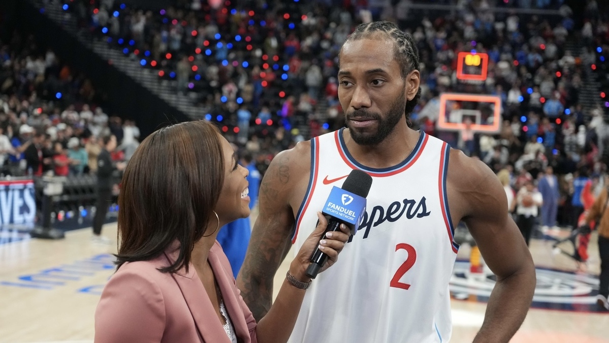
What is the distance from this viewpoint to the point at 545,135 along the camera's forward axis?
17.2 meters

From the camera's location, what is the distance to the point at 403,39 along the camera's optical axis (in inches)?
89.0

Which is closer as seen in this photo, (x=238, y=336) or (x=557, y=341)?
(x=238, y=336)

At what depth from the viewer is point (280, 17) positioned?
866 inches

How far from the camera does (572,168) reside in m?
16.6

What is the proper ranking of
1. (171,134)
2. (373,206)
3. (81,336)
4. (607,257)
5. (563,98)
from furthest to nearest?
1. (563,98)
2. (607,257)
3. (81,336)
4. (373,206)
5. (171,134)

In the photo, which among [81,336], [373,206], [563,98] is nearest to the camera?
[373,206]

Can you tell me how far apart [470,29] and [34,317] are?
17.5 metres

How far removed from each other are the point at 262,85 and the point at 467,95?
6.49 metres

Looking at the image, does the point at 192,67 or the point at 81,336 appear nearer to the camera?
the point at 81,336

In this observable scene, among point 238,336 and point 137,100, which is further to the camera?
point 137,100

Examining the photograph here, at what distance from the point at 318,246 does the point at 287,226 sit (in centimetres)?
56

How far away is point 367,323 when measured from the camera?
2111mm

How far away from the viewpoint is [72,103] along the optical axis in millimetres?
18672

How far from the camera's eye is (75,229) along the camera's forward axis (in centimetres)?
1171

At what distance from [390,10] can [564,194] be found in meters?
9.21

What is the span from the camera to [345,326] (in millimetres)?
2117

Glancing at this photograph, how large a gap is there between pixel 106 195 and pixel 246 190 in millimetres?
8925

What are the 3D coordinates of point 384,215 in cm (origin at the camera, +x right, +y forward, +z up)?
(26, 213, -14)

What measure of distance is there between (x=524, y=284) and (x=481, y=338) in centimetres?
24

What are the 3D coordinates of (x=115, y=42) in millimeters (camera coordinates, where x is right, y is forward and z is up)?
(-5888, 20734, 4010)

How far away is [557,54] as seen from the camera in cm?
2022

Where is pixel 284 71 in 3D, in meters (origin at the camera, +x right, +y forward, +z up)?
(-0.62, 20.42, 3.05)
